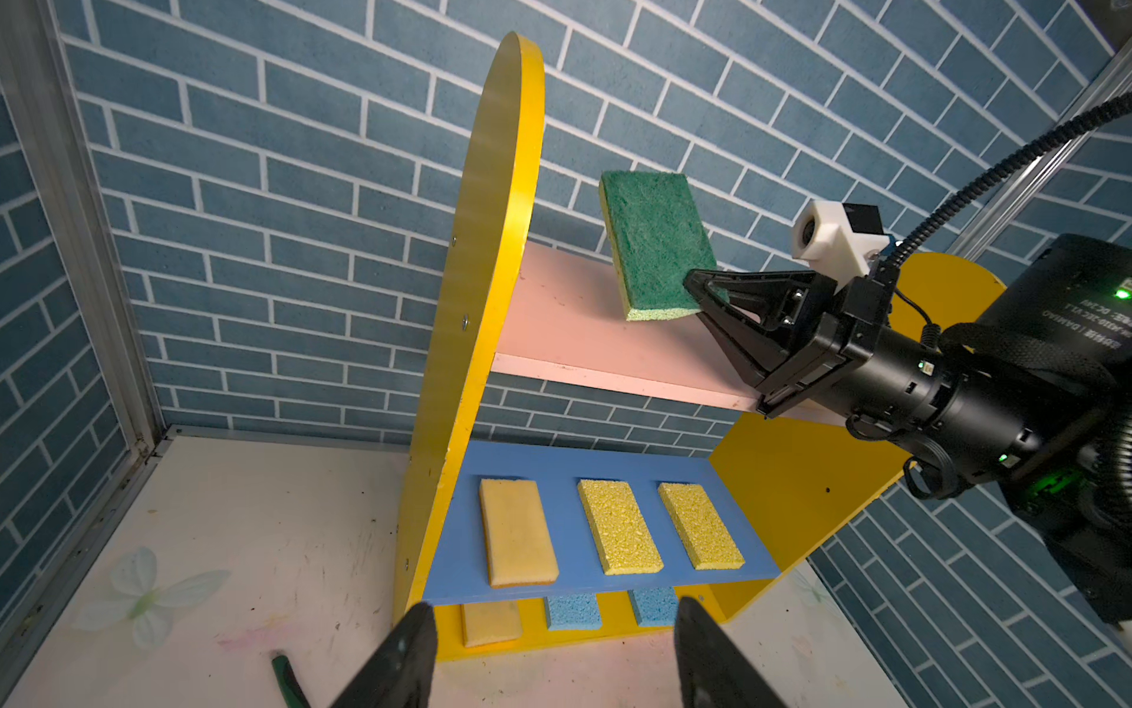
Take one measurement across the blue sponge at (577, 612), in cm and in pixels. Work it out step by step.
True size ≈ 7.6 cm
Opposite edges: (547, 615), (599, 610)
Size in pixels = √((599 − 547)² + (615 − 610)²) = 52 px
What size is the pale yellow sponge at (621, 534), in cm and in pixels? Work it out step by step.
True size ≈ 11.6 cm
Opposite edges: (604, 481), (635, 573)
Size in pixels = √((635 − 604)² + (573 − 481)²) = 97 px
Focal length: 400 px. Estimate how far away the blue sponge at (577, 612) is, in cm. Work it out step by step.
Depth = focal length × true size ÷ size in pixels = 400 × 7.6 ÷ 52 = 58.5 cm
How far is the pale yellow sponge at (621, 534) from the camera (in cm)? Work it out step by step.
Depth = focal length × true size ÷ size in pixels = 400 × 11.6 ÷ 97 = 47.8 cm
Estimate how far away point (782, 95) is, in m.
0.489
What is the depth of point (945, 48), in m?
0.497
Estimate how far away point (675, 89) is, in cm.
46.1
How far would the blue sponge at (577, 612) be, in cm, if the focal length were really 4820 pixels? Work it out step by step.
Depth = focal length × true size ÷ size in pixels = 4820 × 7.6 ÷ 52 = 704.5 cm
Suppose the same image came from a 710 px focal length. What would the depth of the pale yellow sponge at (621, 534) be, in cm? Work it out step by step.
Depth = focal length × true size ÷ size in pixels = 710 × 11.6 ÷ 97 = 84.9 cm
